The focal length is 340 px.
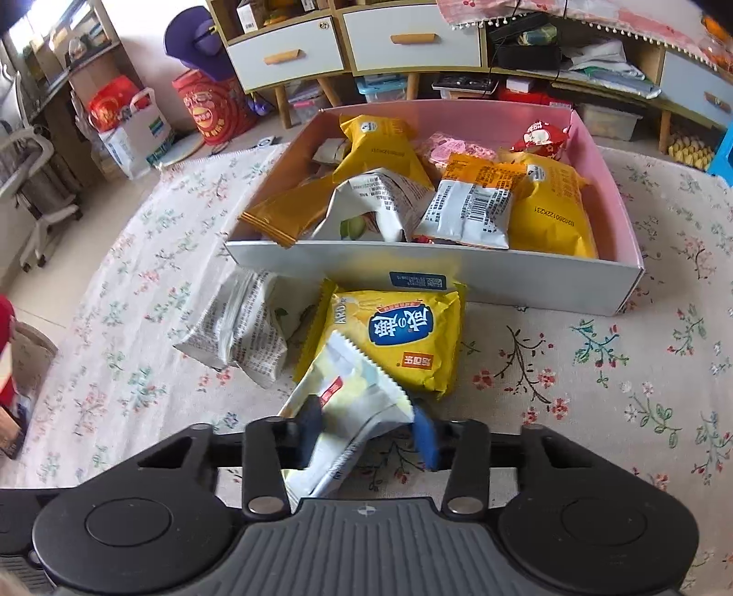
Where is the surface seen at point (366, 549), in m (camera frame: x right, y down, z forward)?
(0.000, 0.034, 0.044)

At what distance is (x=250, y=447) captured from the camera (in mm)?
75

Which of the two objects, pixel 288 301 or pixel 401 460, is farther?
pixel 288 301

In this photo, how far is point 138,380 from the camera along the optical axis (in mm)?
221

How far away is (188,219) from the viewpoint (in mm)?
319

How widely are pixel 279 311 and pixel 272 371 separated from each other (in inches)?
1.36

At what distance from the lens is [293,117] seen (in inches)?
41.02

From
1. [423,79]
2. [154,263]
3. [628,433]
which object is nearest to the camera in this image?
[628,433]

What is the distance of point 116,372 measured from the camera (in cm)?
23.1

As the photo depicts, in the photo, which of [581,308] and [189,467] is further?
[581,308]

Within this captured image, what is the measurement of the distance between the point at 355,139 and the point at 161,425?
0.846 feet

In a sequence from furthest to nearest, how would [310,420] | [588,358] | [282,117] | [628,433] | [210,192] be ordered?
1. [282,117]
2. [210,192]
3. [588,358]
4. [628,433]
5. [310,420]

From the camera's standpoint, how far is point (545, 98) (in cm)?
72.0

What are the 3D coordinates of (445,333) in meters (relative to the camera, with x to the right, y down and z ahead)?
(0.038, 0.005, 0.166)

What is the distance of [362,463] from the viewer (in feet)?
0.526

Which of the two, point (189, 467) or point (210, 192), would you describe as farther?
point (210, 192)

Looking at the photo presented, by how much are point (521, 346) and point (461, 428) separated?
0.335 feet

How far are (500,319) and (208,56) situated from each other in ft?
4.152

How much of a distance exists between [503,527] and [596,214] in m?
0.230

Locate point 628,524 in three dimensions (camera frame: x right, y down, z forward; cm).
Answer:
(4.6, 3.5, 3.9)

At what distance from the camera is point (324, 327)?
0.189 meters

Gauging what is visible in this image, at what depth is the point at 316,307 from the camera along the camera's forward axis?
21.0 cm

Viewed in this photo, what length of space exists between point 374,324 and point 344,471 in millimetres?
76
